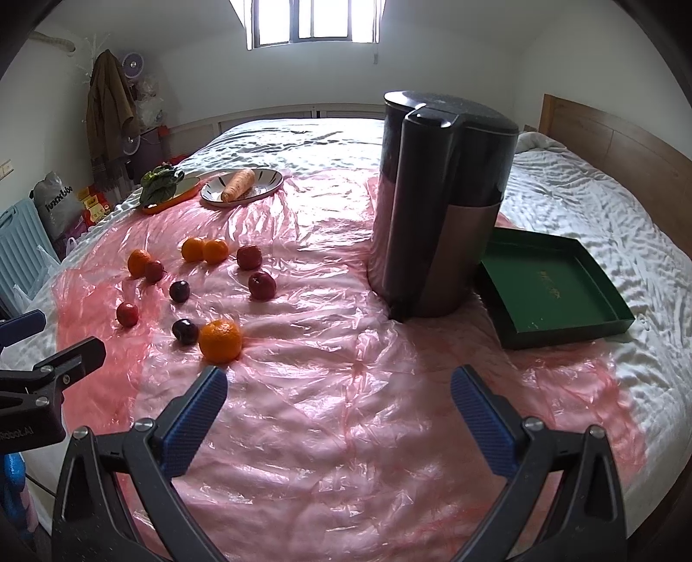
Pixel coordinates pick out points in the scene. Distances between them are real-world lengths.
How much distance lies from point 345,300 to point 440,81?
206.5 cm

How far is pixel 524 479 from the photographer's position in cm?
4.0

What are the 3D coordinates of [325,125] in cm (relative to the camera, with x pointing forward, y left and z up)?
(112.6, 6.4, 80.6)

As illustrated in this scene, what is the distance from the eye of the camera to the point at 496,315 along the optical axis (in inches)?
10.81

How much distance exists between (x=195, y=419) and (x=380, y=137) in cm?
110.5

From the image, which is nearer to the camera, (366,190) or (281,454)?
(281,454)

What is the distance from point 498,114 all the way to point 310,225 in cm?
31.0

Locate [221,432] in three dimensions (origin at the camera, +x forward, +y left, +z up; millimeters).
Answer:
(171, 91, -112)

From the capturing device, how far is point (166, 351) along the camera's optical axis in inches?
9.14

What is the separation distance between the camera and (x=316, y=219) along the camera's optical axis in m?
0.421

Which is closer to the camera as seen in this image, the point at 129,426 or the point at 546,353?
the point at 129,426

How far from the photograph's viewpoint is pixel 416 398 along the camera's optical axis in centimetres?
20.1

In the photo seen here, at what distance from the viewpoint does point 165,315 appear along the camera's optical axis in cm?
27.6

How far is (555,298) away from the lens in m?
0.306

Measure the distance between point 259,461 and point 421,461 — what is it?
11.7cm

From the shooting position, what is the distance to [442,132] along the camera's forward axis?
12.4 centimetres

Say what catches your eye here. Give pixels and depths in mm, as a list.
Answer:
- empty green tray (558, 303): 298 mm
- dark bin (437, 203): 159 mm

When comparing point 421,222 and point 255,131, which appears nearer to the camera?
point 421,222
